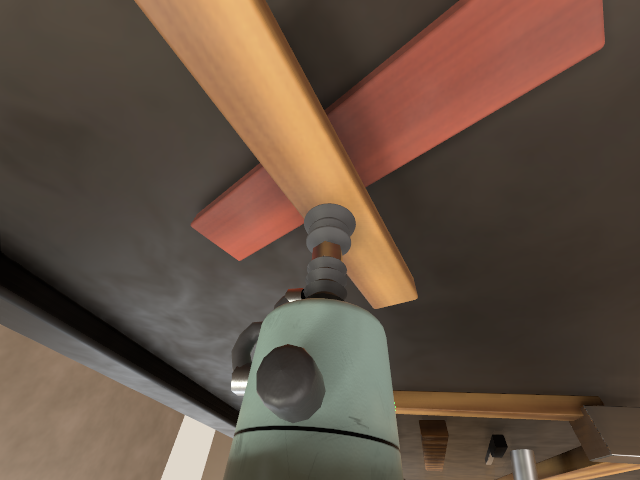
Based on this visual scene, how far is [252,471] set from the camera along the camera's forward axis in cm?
4.8

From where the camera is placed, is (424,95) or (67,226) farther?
(67,226)

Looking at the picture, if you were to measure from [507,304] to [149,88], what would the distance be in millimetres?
312

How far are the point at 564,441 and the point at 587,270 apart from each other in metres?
0.641

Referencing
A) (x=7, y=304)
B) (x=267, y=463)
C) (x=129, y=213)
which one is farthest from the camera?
(x=7, y=304)

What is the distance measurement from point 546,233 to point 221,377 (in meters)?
0.464

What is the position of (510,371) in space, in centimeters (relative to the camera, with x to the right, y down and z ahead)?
(24.8, 17.1, 33.8)

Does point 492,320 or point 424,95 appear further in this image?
point 492,320

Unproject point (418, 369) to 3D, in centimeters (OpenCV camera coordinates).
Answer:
(13.4, 17.6, 35.2)

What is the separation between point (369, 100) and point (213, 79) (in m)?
0.066

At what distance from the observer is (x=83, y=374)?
201.6 cm

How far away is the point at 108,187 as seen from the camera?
0.581 feet

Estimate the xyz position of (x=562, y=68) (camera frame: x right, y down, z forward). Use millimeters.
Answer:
(98, -69, 105)

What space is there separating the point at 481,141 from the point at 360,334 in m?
0.131

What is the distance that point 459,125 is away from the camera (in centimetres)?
12.2

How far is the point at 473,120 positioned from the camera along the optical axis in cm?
12.0

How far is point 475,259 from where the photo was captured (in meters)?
0.202

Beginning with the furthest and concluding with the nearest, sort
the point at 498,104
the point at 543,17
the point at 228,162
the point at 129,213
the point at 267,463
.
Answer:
the point at 129,213 → the point at 228,162 → the point at 498,104 → the point at 543,17 → the point at 267,463

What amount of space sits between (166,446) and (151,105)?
3.673 m

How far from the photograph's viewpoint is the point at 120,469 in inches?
86.84

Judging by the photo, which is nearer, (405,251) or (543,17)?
(543,17)

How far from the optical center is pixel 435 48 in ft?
0.337

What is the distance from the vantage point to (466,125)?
0.122 m
